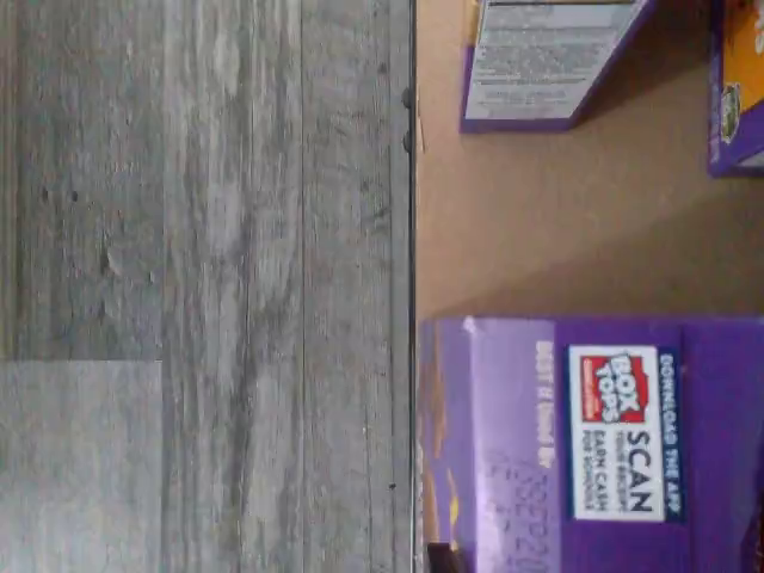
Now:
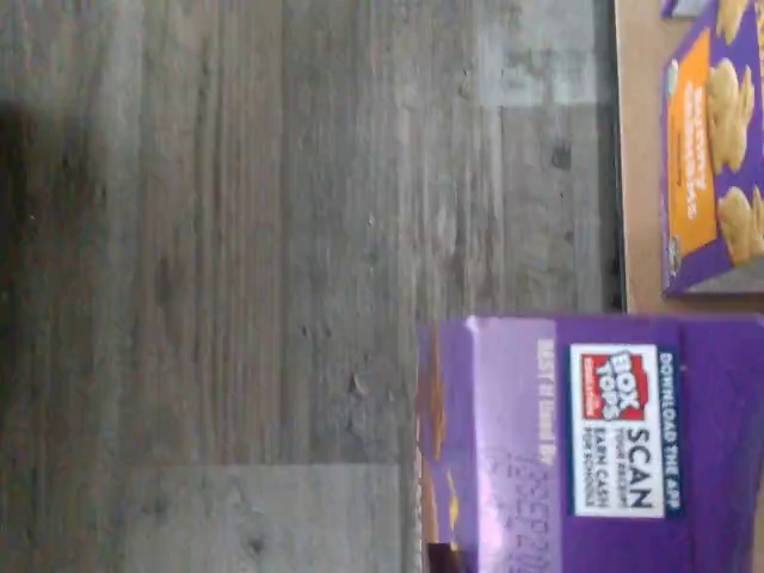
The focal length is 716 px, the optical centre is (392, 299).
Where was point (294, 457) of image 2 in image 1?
[33, 351]
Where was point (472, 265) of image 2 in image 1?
[258, 108]
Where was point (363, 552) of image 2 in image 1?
[117, 465]
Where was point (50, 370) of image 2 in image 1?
out of view
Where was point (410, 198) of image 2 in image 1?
[179, 19]
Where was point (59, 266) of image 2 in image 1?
out of view
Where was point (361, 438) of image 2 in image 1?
[115, 329]
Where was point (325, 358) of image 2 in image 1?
[71, 228]
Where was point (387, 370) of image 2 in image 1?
[149, 244]
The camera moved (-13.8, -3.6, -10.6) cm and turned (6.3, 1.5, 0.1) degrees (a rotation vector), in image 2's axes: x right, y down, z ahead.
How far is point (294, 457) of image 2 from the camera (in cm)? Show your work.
In image 1: (33, 351)
Lens distortion: small
Corrected for the turn = (33, 351) rotated by (-6.3, -1.5, -0.1) degrees = (4, 433)
Shift in x = 4 − 294 = -290 px
Pixels from centre = 4 − 392 = -388 px
Depth = (focal length × move right − pixels from centre × move ahead) / shift = (716 × (-13.8) − (-388) × (-10.6)) / (-290) = (-9880.8 − 4112.8) / (-290) = -13993.6 / (-290) = 48.3 cm
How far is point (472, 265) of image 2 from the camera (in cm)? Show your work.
In image 1: (258, 108)
Lens distortion: small
Corrected for the turn = (258, 108) rotated by (-6.3, -1.5, -0.1) degrees = (242, 190)
Shift in x = 242 − 472 = -230 px
Pixels from centre = 242 − 392 = -150 px
Depth = (focal length × move right − pixels from centre × move ahead) / shift = (716 × (-13.8) − (-150) × (-10.6)) / (-230) = (-9880.8 − 1590) / (-230) = -11470.8 / (-230) = 49.9 cm
